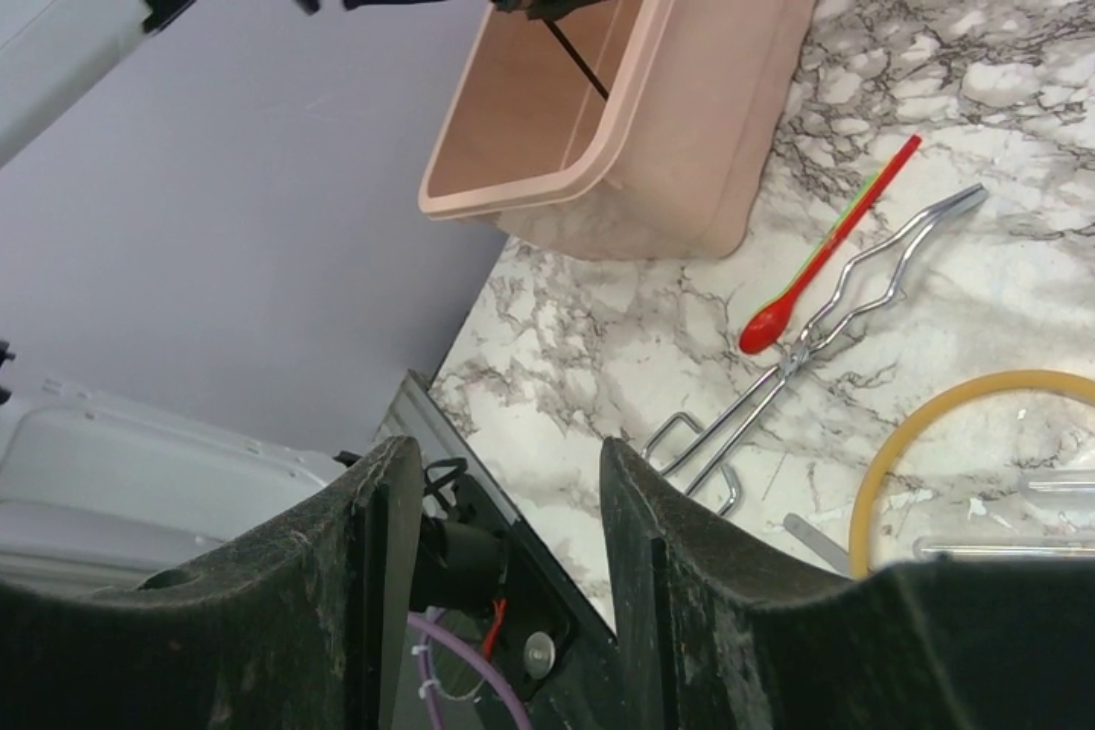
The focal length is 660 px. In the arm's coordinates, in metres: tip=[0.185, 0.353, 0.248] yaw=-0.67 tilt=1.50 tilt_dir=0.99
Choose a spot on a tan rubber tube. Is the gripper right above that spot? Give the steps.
Tan rubber tube: at (1075, 387)
Spot straight below the gripper: (938, 611)
Offset right in the image ≈ 0.080 m
Offset up in the image ≈ 0.068 m
Image right, in the arm's axes = (cos(yaw), sin(yaw)) = (cos(-0.67), sin(-0.67)) = (0.784, -0.621)
Image up, in the arm's axes = (-sin(yaw), cos(yaw)) = (0.621, 0.784)
Move = offset right * image right + offset up * image up = 0.080 * (0.784, -0.621) + 0.068 * (0.621, 0.784) = (0.105, 0.004) m
New position = tip + move = (0.185, 0.353) + (0.105, 0.004) = (0.290, 0.357) m
Distance to move = sqrt(0.105^2 + 0.004^2) = 0.105 m
Lined up (within 0.02 m)? 0.105 >= 0.02, so no
